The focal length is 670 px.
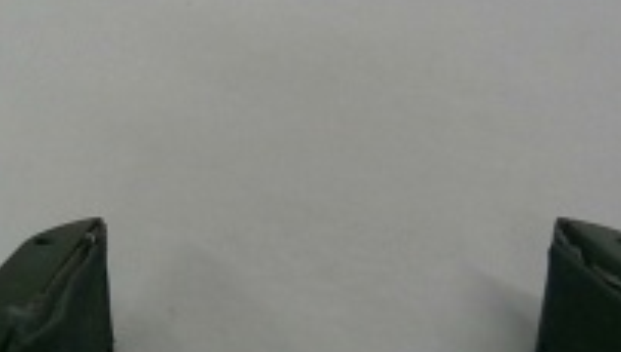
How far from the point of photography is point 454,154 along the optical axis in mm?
130

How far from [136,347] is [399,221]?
5.1 centimetres

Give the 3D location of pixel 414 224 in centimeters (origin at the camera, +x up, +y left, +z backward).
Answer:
(-0.9, -1.8, -12.0)

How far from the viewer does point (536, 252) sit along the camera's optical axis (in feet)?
0.393

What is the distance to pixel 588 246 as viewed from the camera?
0.286ft

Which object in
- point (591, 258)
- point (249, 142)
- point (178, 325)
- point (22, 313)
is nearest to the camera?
point (22, 313)

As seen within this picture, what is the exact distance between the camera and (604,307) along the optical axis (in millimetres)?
79

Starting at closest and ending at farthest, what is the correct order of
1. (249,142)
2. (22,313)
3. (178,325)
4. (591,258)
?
(22,313)
(591,258)
(178,325)
(249,142)

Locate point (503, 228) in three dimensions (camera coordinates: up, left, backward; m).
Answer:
(-0.010, -0.035, -0.122)

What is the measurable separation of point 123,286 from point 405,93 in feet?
0.220

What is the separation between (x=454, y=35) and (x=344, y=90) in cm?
2.9

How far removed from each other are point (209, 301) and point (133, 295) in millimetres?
13

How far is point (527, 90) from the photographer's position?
140 millimetres

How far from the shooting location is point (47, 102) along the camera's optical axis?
0.130 metres

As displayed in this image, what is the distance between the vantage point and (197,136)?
12.7 centimetres

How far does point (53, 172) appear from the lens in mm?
121

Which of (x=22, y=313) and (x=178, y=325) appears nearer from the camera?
(x=22, y=313)

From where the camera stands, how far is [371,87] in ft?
0.450

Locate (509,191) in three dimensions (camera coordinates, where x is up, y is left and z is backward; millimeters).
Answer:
(-3, -37, -126)

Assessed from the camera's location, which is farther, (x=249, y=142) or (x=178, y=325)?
(x=249, y=142)

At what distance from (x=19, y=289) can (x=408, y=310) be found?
65 mm

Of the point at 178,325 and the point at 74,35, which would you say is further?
the point at 74,35

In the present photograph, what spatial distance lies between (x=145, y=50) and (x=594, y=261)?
9.6 centimetres
